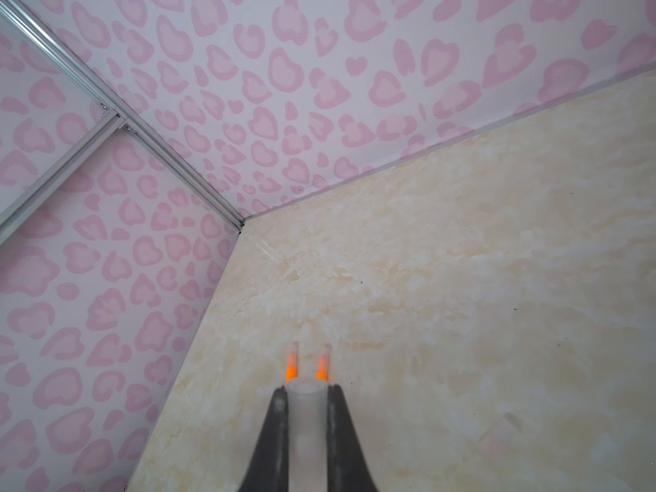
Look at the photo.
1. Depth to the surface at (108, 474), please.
51.9 centimeters
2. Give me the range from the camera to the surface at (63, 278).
50.9 centimeters
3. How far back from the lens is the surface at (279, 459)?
6.3 centimeters
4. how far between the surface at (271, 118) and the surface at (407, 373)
52.3 centimeters
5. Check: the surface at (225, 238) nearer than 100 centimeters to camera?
yep
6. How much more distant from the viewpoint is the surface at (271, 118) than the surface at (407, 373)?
25.3 centimeters
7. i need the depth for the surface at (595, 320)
28.1 centimeters
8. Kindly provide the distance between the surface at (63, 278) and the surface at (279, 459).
68.7 centimeters
